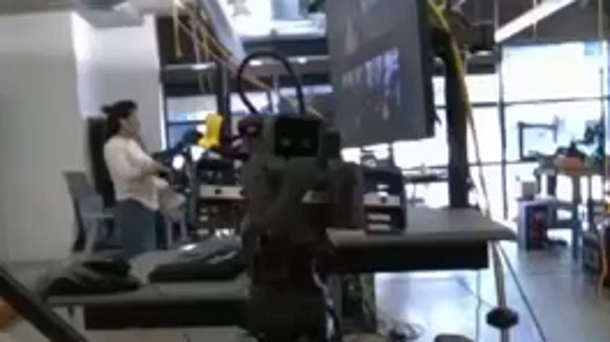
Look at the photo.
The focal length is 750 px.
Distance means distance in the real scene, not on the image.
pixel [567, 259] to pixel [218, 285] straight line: 4.81 m
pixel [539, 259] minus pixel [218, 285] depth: 4.32 m
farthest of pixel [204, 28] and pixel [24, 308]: pixel [204, 28]
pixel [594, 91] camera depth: 5.53 m
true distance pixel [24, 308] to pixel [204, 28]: 4.87 m
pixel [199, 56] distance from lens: 5.45 m
